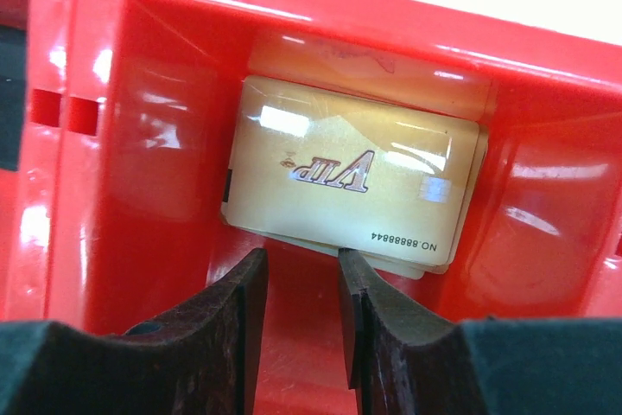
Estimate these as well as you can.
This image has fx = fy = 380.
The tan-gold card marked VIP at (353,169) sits 4.0 centimetres from the gripper's fingertips.
